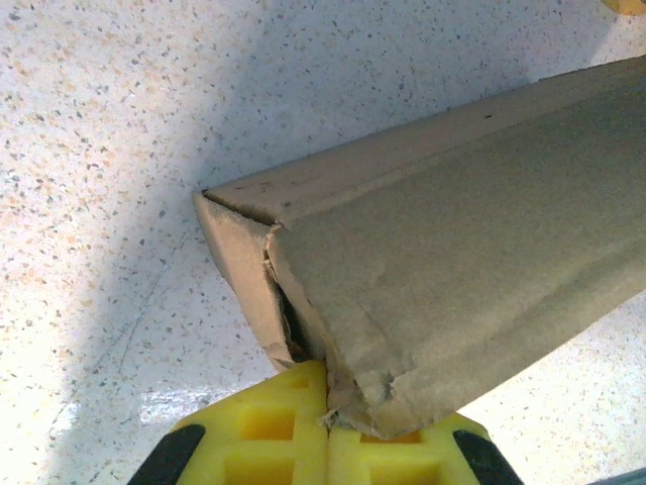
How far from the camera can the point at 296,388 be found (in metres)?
0.078

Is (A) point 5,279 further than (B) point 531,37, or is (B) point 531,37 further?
(B) point 531,37

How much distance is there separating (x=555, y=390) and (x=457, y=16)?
341 millimetres

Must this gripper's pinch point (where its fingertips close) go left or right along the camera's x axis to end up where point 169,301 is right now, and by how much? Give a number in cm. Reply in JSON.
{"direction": "left", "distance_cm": 9.1}

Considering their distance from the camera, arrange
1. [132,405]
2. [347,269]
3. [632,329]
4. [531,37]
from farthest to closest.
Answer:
[632,329], [531,37], [132,405], [347,269]

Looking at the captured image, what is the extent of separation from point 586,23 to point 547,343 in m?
0.377

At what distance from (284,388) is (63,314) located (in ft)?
0.609

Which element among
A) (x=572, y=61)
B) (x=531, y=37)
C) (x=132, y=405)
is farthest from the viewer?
(x=572, y=61)

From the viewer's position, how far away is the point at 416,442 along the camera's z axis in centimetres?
6.1

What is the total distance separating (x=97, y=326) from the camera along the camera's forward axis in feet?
0.705

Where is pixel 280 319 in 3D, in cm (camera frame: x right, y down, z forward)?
(-1.1, 1.9, 9.7)

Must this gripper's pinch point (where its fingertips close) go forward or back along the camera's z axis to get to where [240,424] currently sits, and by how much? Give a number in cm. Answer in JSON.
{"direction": "back", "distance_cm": 2.6}

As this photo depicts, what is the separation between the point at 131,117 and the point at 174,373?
148 mm

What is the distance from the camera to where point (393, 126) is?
0.272 metres

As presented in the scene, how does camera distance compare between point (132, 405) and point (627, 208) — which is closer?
point (627, 208)

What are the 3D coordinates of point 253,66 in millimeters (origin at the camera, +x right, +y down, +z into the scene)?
(-41, -104, 232)

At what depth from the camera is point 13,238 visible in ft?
0.642

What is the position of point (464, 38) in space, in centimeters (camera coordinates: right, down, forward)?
(10.5, -14.9, 28.7)

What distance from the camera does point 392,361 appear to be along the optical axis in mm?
68

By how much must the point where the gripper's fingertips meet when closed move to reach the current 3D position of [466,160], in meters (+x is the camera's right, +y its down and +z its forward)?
(0.039, -0.057, 0.015)

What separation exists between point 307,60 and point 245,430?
0.228 metres

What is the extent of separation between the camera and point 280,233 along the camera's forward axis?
0.086 metres

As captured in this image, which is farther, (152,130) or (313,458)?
(152,130)

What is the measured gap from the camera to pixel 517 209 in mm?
96

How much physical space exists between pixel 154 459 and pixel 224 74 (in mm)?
216

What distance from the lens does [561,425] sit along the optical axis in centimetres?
38.0

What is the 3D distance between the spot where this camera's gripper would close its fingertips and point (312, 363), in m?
0.008
